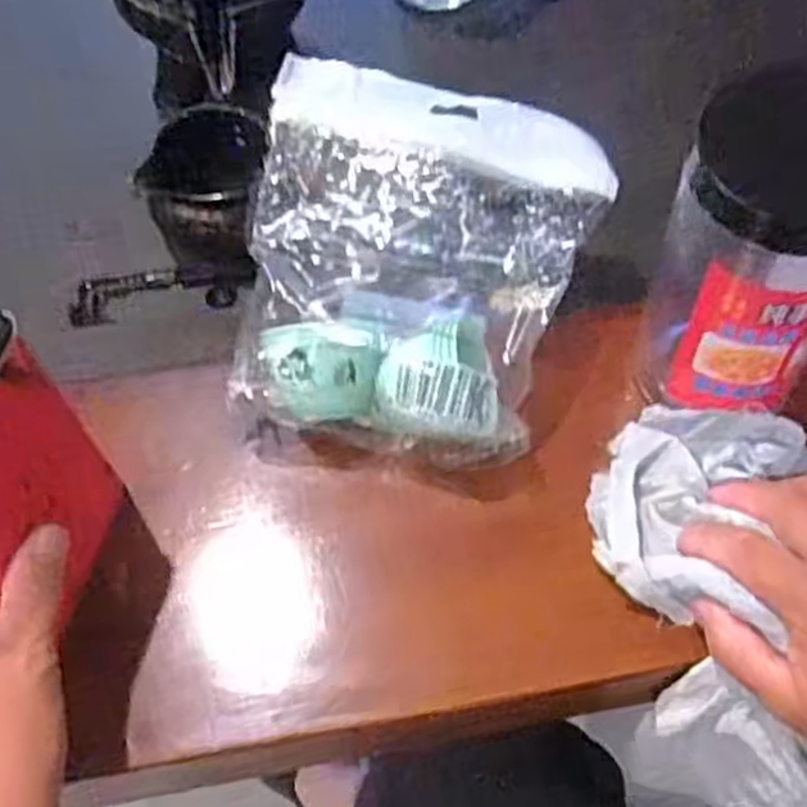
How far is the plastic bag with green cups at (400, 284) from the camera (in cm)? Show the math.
Edge pixels: (452, 91), (392, 455)
True size ≈ 18.6 cm
Size in the image = √((452 − 392)² + (455 − 91)²) = 369 px
Focal length ≈ 930 px
Distance from the camera = focal length × true size / size in the image = 930 × 18.6 / 369 = 46.9 cm
